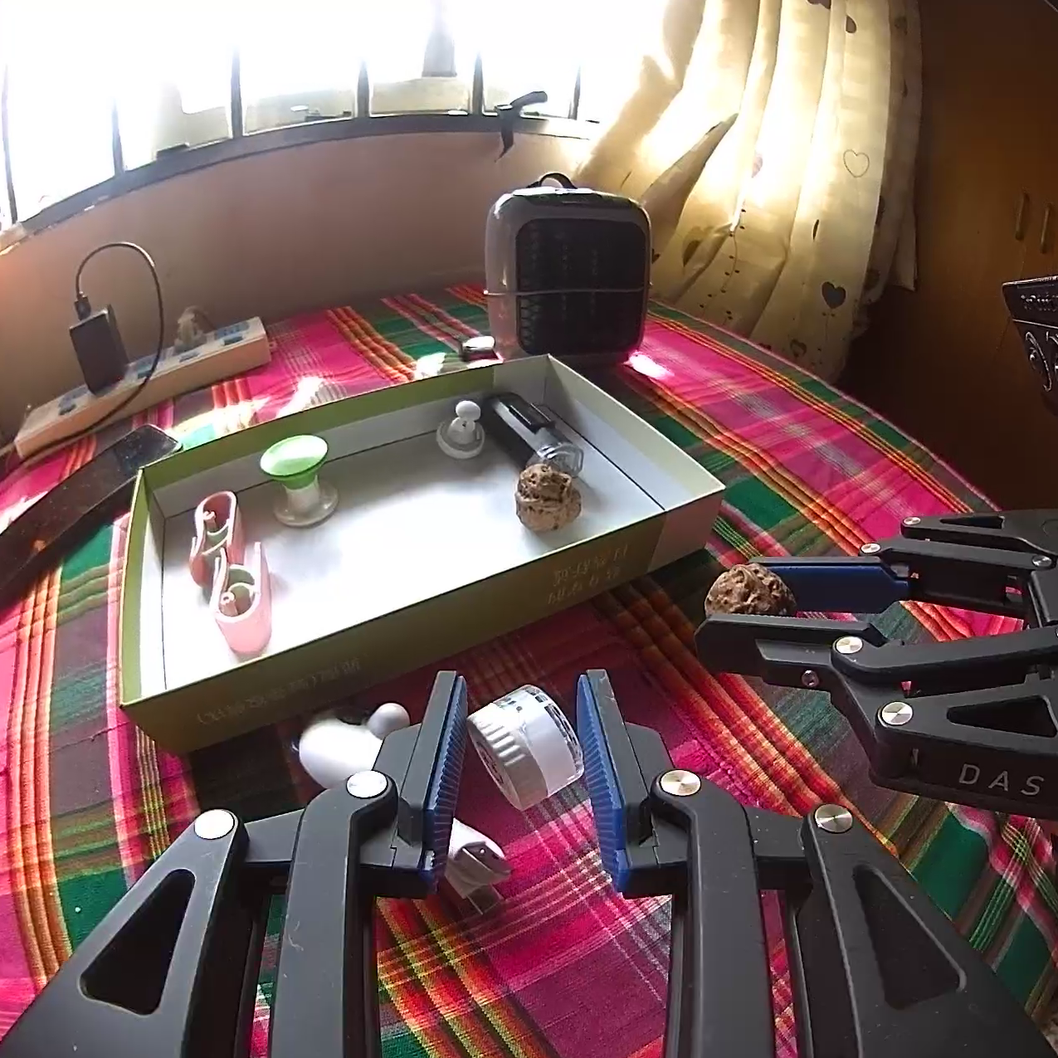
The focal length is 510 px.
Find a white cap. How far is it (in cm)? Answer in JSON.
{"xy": [526, 743], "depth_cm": 10.6}
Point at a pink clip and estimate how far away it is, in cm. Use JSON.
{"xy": [240, 600], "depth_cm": 18.4}
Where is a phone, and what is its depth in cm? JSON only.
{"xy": [93, 495], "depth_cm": 23.0}
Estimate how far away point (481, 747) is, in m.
0.112
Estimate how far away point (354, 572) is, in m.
0.209
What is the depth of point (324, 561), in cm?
21.2
